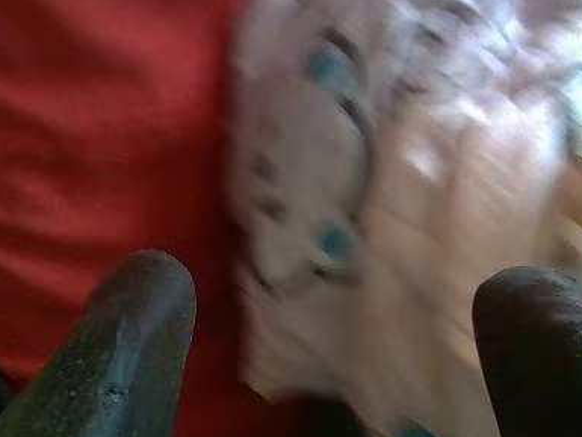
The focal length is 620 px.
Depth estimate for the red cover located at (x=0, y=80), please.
Roughly 34.6 cm.

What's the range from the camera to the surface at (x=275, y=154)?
Close to 47.4 cm.

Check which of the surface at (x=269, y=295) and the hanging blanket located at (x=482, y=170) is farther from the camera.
The surface at (x=269, y=295) sits farther back.

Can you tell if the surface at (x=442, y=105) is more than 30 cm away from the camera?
Yes.

